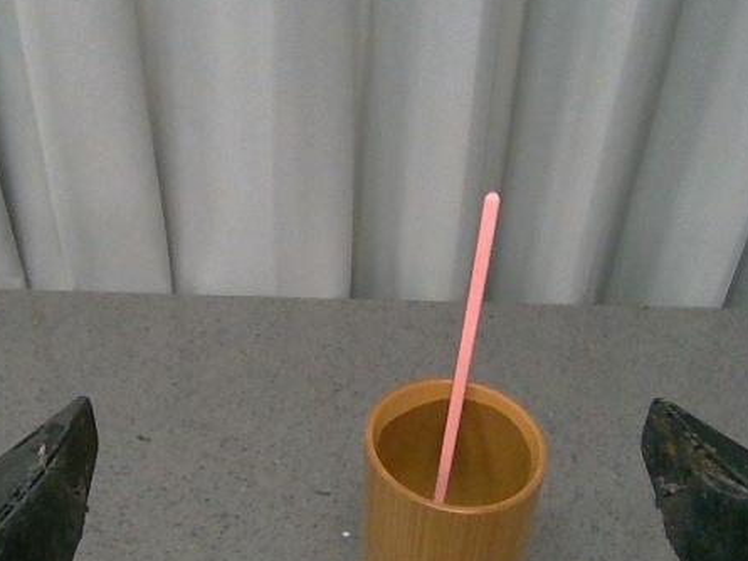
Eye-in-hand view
Question: In gripper-forward terms, how far away is the orange-brown holder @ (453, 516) from the tips? Use millimeters. Answer in JSON.
Answer: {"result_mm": 108}

Question: To line the hand up with the orange-brown holder, how far left or right, and how far up or down? Use millimeters. Answer in JSON. Count right and up as positive.
Answer: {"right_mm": 53, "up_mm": -154}

